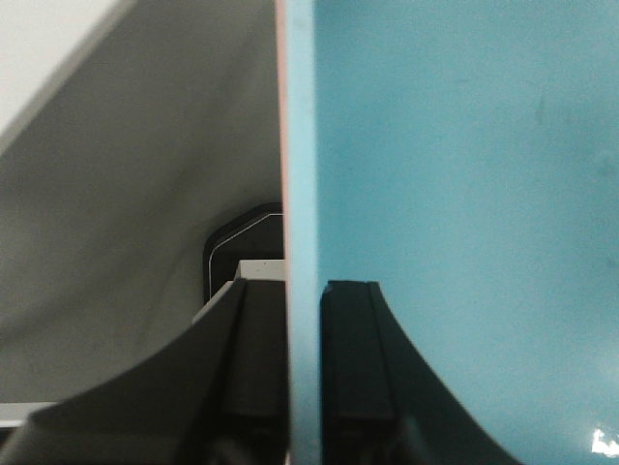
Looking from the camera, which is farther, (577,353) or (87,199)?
(87,199)

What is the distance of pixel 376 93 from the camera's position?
0.190 meters

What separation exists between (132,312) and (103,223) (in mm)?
246

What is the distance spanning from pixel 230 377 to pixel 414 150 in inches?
5.43

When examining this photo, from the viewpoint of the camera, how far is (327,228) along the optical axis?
7.54 inches

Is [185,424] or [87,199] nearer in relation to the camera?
[185,424]

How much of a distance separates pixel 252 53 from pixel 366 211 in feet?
2.972

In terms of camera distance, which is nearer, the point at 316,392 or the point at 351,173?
the point at 316,392

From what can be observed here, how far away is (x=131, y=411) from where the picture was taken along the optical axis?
6.4 cm

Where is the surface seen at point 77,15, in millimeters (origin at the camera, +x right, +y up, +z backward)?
(-131, 117, -287)

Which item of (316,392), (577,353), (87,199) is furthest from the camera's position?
(87,199)

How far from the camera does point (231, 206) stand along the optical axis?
1.066m

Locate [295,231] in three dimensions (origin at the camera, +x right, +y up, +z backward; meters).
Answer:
(0.000, -0.004, -0.096)

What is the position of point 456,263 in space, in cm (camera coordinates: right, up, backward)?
(6.5, -2.1, -19.6)

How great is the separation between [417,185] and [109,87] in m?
0.916

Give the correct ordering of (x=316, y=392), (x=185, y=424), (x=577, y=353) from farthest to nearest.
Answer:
(x=577, y=353)
(x=316, y=392)
(x=185, y=424)

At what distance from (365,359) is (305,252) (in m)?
0.023

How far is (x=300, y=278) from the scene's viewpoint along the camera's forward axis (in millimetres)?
92

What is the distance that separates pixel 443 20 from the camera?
18.6 centimetres

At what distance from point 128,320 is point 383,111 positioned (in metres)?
1.006

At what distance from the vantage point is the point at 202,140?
926mm

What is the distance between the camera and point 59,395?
995 mm

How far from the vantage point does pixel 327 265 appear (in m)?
0.193
